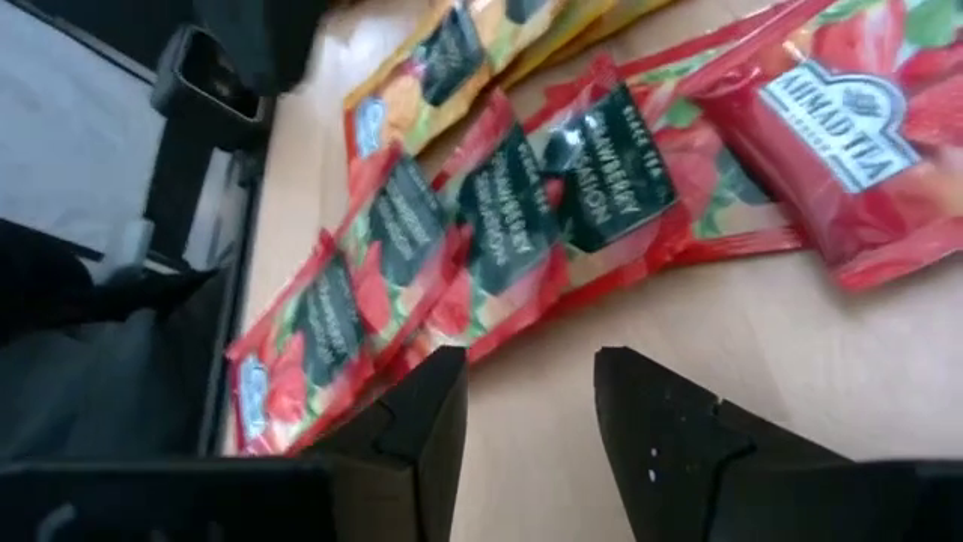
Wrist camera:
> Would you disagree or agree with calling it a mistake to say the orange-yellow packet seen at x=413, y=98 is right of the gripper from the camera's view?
agree
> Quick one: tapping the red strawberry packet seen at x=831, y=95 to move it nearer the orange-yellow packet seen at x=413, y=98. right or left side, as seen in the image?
right
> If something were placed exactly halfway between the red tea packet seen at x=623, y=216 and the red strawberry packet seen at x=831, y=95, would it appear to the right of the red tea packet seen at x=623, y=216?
yes
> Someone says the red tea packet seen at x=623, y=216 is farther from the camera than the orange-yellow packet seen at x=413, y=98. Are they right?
no
